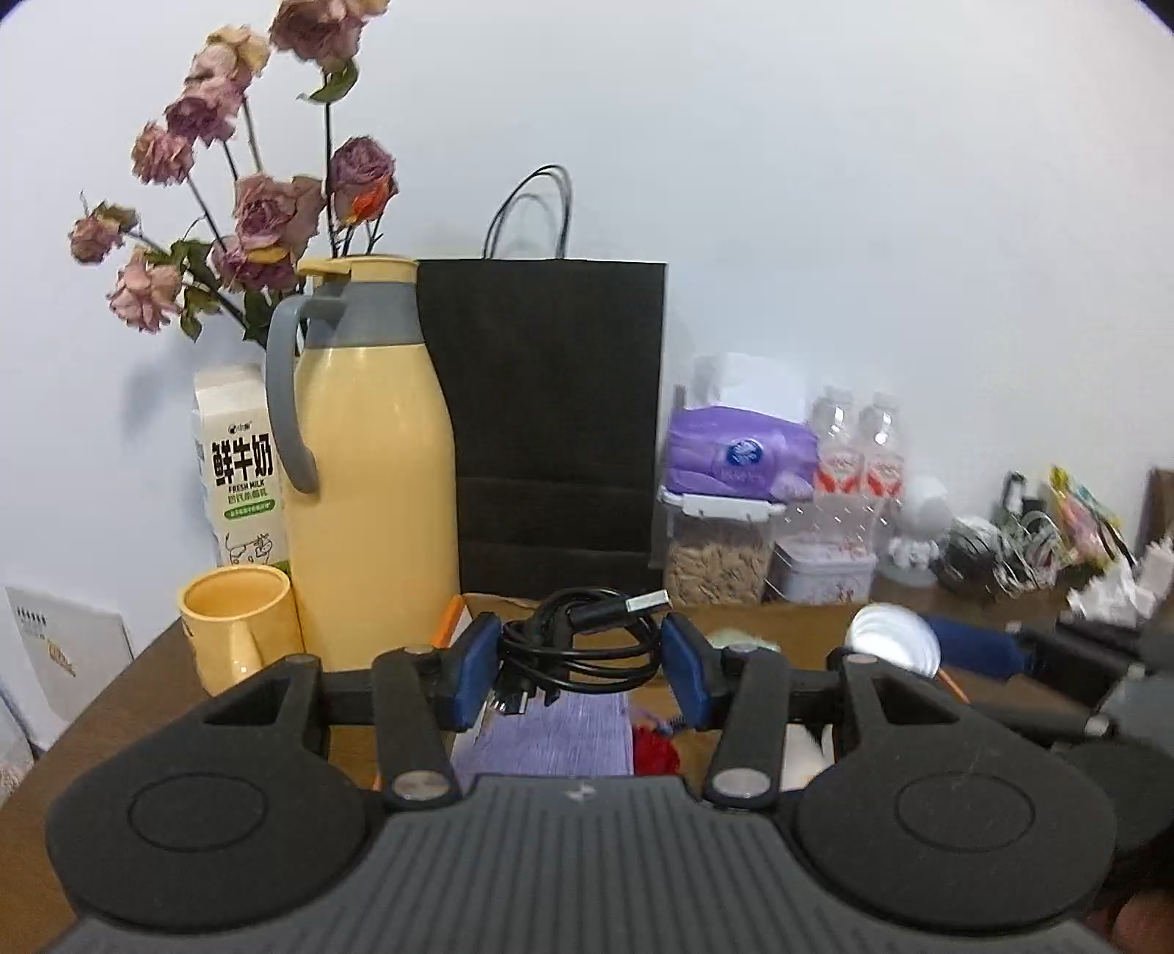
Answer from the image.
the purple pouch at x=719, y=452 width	3.2 in
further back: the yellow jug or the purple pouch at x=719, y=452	the purple pouch
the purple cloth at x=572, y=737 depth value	11.0 in
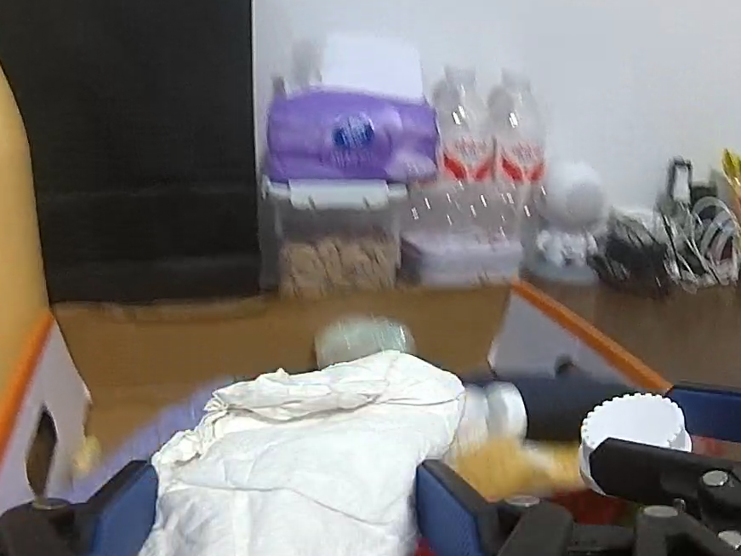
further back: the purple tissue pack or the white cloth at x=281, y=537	the purple tissue pack
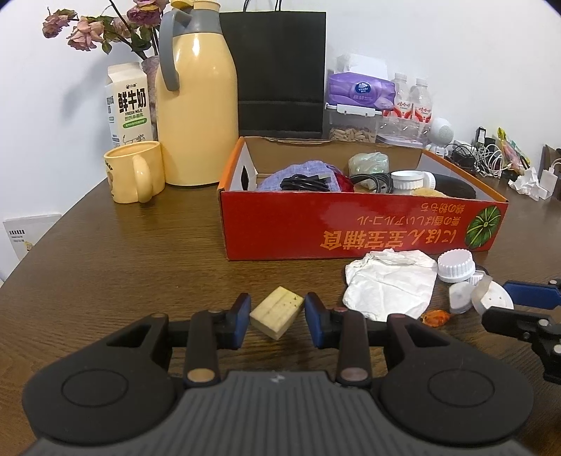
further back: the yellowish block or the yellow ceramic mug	the yellow ceramic mug
